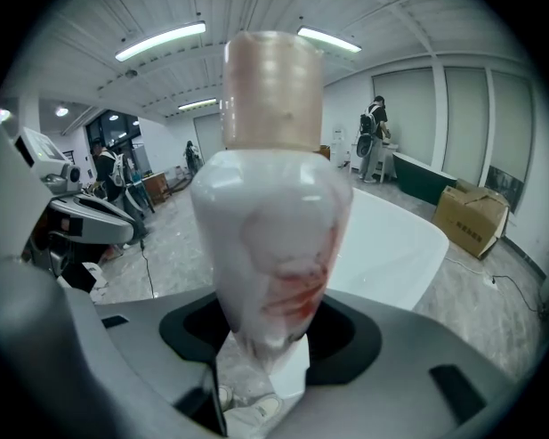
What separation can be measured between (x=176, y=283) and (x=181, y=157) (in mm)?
6025

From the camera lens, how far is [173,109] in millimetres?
3358

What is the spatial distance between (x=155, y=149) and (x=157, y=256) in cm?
600.6

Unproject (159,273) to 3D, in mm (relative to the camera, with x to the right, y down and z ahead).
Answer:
(-1177, 562, 1075)

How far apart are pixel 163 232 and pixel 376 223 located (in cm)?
255.0

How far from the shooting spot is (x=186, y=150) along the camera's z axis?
4.250 metres

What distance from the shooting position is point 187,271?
1.108 m

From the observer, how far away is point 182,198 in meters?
3.099

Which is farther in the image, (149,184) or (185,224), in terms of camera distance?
(149,184)

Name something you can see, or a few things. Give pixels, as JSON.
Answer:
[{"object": "pink-and-white plastic bottle", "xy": [272, 235]}]

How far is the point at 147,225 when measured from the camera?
2019 millimetres

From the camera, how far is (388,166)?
2.327 meters

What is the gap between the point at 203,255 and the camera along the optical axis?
1.290 meters

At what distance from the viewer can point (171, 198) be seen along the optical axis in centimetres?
333.7

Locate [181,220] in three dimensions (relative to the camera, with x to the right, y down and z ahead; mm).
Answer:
(-1580, 17, 2030)

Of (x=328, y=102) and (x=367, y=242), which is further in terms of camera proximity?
(x=328, y=102)

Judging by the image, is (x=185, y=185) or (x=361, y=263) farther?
(x=185, y=185)

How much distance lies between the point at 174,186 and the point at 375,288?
5.550 metres
